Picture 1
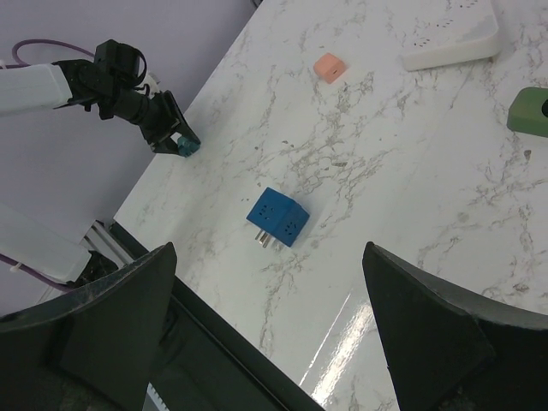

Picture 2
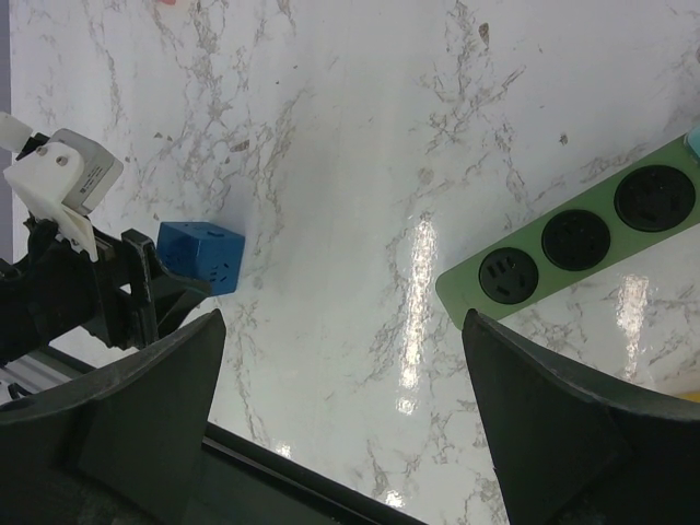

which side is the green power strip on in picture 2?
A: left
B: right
B

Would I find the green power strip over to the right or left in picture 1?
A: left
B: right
B

